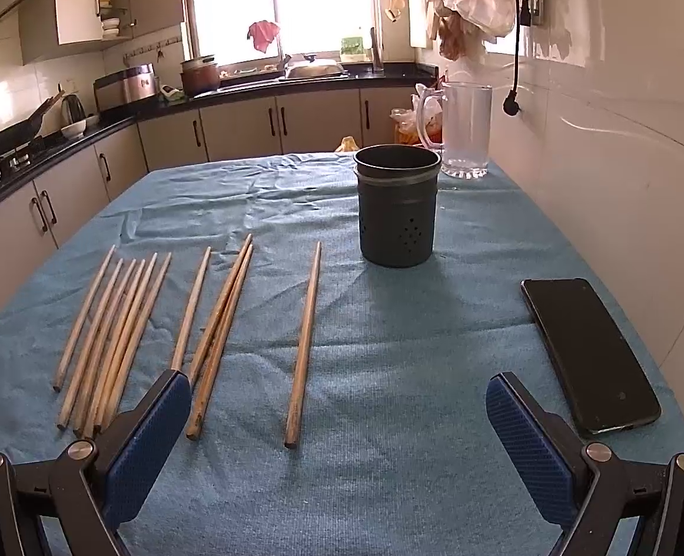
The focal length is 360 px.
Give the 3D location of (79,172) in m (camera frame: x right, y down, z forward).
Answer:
(-1.025, -0.406, 1.092)

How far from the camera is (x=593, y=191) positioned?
0.453 m

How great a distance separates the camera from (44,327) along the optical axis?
28.3 centimetres

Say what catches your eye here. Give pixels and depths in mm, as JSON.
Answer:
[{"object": "blue-clothed desk", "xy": [404, 480], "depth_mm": 175}, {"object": "phone", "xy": [588, 351], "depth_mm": 224}, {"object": "dark perforated holder", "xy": [397, 215], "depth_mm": 312}, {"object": "lone chopstick", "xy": [303, 340], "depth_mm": 265}]

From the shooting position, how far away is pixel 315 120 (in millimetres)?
1482

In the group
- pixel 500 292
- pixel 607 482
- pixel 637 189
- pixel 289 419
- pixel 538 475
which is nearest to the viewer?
pixel 607 482

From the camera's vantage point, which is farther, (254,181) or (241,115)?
(241,115)

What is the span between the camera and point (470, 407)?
0.694 ft

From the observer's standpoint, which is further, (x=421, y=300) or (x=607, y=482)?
(x=421, y=300)

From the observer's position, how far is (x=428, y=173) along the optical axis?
294 mm

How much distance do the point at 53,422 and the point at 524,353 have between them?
36.4 cm

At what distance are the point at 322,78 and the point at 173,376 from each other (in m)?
1.646

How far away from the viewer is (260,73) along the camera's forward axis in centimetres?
181.3

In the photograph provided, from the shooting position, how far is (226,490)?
0.171m

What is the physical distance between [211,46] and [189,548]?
237.9cm

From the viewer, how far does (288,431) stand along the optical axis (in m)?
0.198

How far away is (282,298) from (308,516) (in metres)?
0.193

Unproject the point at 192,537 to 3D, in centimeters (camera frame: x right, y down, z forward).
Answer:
(-7.9, 13.9, 14.4)
